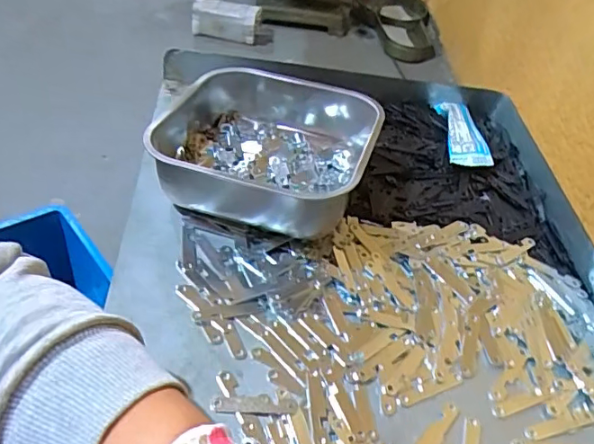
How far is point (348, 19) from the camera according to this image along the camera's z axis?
266.7cm

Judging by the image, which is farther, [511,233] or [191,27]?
[191,27]

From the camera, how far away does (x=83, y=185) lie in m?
1.730

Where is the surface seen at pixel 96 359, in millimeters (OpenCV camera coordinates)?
(-100, 68, 270)

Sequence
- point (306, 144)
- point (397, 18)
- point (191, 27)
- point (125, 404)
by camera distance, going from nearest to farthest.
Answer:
point (125, 404) → point (306, 144) → point (191, 27) → point (397, 18)

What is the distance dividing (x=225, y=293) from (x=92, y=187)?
4.800 feet

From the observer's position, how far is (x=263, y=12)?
234.7 centimetres

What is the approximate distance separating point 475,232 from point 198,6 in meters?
1.990

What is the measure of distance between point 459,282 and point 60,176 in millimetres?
1549

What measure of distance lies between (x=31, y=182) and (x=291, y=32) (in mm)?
1333

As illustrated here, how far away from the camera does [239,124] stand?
0.543 m

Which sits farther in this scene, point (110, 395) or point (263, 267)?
point (263, 267)

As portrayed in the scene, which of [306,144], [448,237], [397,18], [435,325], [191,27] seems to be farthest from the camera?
[397,18]

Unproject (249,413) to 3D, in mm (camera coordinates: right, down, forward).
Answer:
(-30, 120, 341)

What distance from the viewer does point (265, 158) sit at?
0.514 meters

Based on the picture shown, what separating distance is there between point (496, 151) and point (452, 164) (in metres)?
0.065

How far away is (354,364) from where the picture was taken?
376 mm

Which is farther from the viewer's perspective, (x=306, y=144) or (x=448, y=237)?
(x=306, y=144)

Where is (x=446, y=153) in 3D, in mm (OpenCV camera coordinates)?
(156, -72, 569)

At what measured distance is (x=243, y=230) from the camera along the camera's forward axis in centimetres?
45.1

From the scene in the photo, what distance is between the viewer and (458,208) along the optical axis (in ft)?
1.683

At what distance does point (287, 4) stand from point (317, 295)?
2.216 metres

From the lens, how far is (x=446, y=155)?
1.856ft
